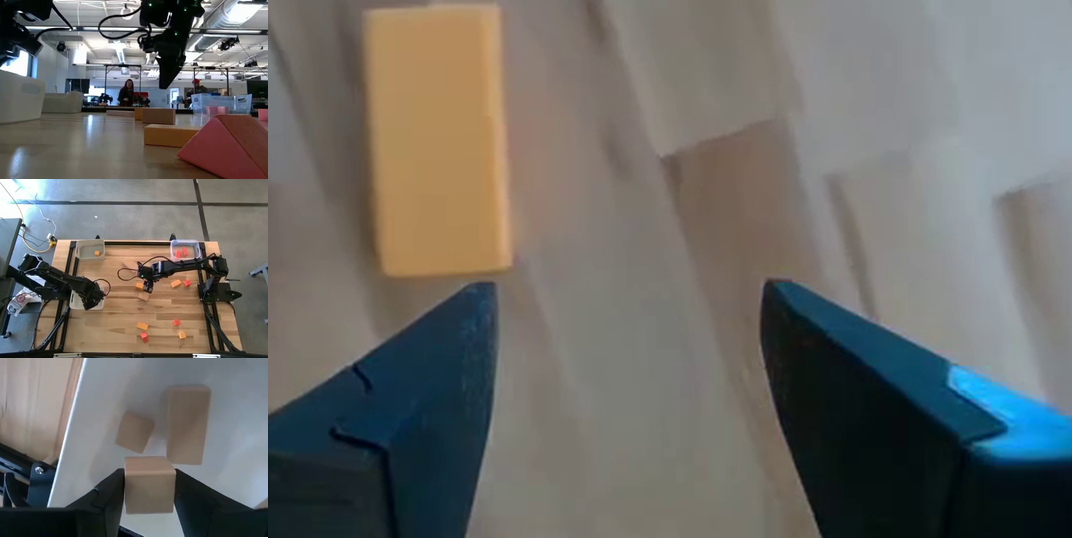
So is the orange block at x=434, y=131 left of the fingers, or right of them? Return JSON.
Answer:
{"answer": "left"}
How far in front of the end effector tip, along its axis, is the orange block at x=434, y=131, in millimeters? Return JSON.
Answer:
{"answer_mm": 52}
The orange block at x=434, y=131 relative to the end effector axis, up/down, as seen from the wrist camera, in millimeters? Return JSON. Use signs: + is up.
Answer:
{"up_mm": 15}
